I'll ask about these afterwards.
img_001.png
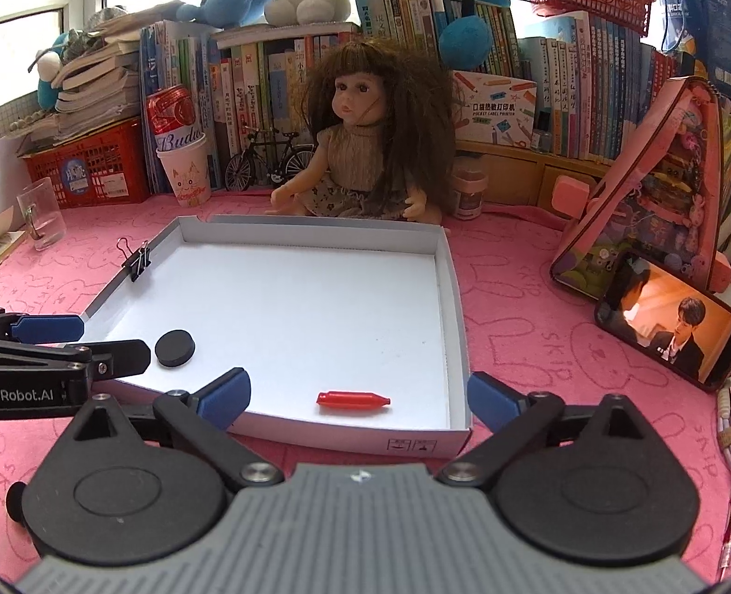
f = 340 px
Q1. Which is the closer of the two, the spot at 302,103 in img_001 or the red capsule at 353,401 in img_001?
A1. the red capsule at 353,401 in img_001

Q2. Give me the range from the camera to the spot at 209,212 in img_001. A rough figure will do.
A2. 0.45 metres

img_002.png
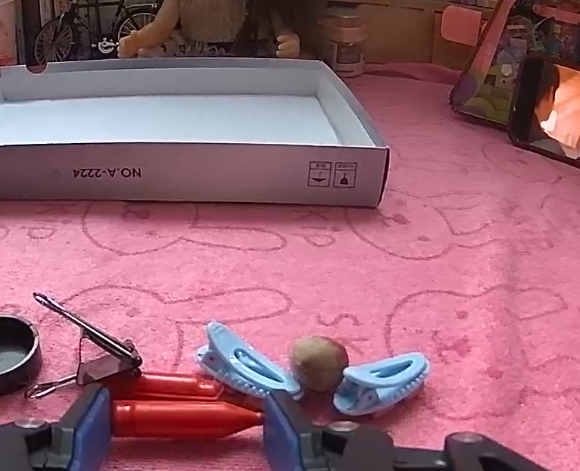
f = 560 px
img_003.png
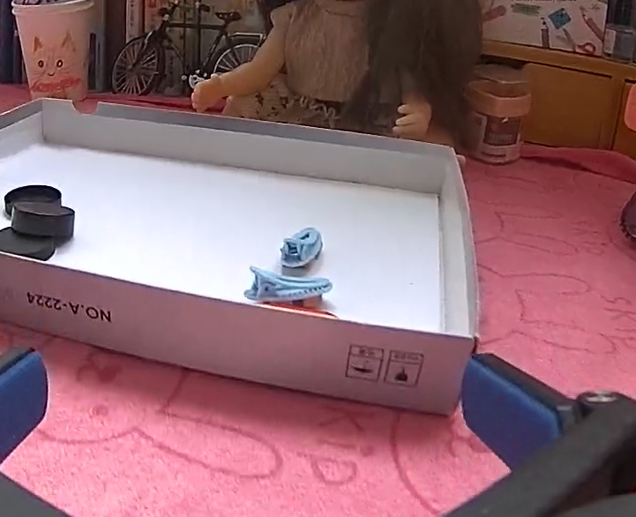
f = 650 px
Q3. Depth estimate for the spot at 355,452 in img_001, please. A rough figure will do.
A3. 0.19 metres

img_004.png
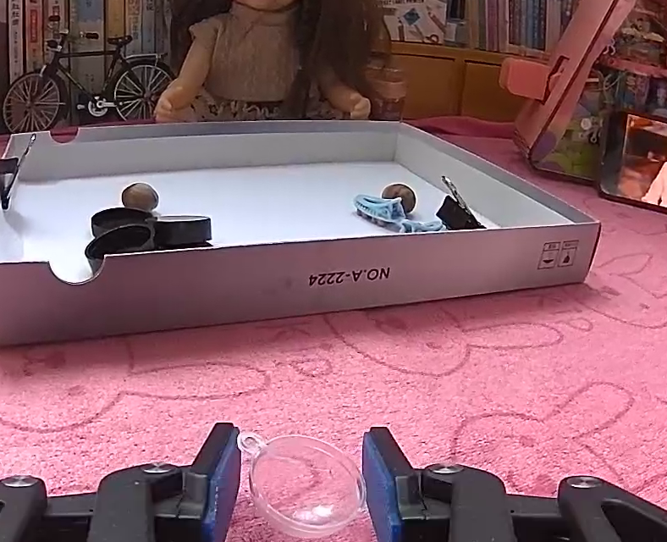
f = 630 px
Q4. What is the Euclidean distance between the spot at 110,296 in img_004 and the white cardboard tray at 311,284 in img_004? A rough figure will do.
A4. 0.08 metres

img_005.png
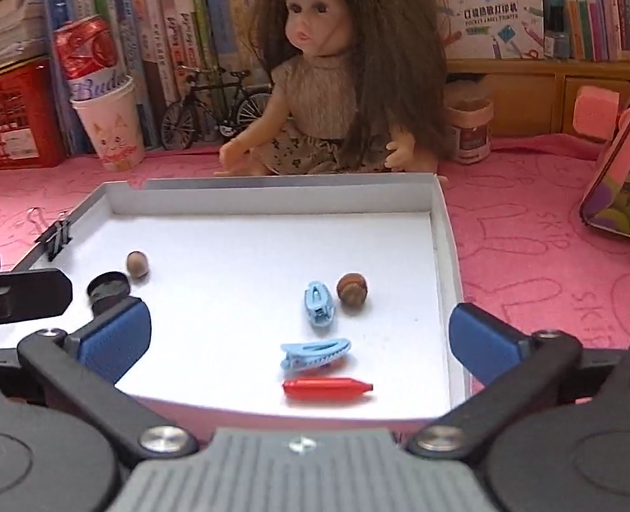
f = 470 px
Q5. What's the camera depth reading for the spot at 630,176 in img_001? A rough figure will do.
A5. 0.22 metres

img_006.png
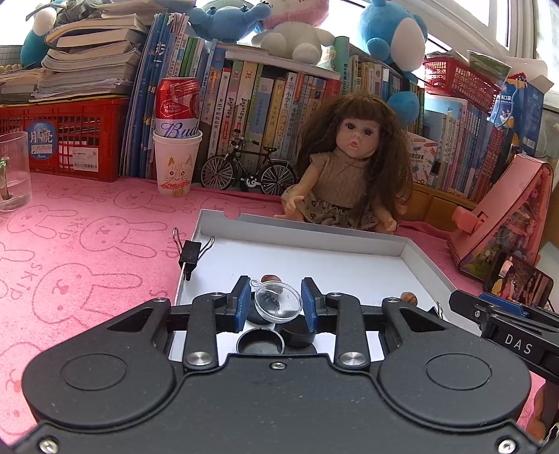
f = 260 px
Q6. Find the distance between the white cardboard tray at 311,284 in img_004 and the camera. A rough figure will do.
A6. 0.26 metres

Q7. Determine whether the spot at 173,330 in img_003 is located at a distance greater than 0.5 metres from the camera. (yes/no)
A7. no

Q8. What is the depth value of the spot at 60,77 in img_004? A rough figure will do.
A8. 0.53 metres

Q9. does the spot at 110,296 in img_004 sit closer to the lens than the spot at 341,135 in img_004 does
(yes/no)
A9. yes

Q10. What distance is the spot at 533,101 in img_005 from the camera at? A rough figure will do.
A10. 0.45 metres

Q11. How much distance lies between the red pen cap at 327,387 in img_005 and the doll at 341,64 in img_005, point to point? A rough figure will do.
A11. 0.28 metres

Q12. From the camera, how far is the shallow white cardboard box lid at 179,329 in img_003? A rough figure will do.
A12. 0.24 metres

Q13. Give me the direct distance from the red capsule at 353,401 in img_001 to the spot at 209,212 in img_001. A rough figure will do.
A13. 0.37 metres

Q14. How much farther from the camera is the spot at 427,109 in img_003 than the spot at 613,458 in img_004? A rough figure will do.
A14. 0.25 metres

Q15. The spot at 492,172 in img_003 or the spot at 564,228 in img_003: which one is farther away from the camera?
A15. the spot at 492,172 in img_003

